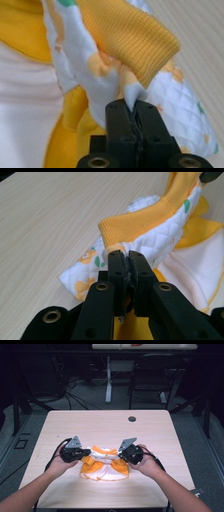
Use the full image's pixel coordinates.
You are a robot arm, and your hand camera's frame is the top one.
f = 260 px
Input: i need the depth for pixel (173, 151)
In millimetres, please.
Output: 76 millimetres
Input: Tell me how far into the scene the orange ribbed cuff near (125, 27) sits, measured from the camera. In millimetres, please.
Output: 96 millimetres
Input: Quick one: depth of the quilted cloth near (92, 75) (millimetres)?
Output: 99 millimetres
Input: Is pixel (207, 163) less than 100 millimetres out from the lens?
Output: yes
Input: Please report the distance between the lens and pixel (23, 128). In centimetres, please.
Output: 18.5 centimetres
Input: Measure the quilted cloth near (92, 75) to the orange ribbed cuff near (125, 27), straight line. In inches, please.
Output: 0.8 inches
